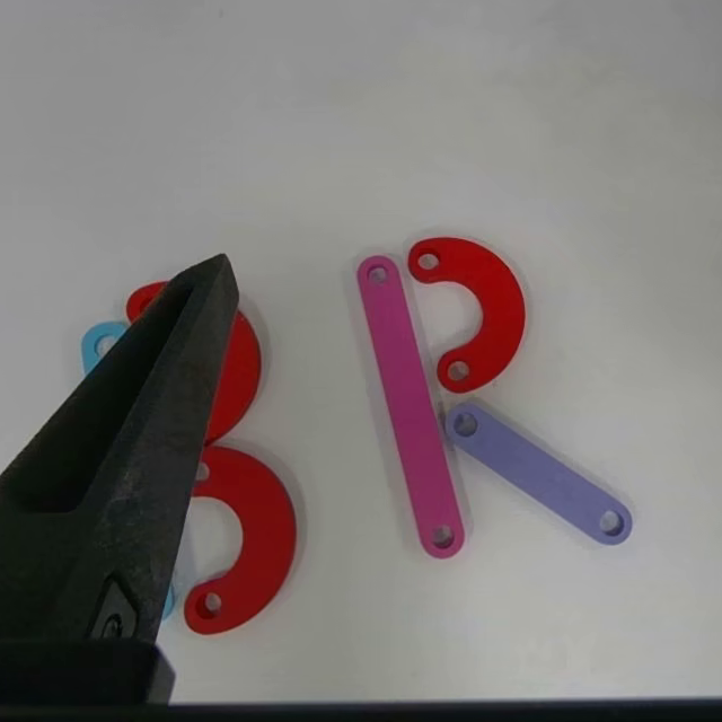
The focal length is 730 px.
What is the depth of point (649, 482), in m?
0.305
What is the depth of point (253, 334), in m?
0.308
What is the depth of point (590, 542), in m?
0.298
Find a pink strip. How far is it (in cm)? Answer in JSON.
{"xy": [380, 285], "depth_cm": 31.8}
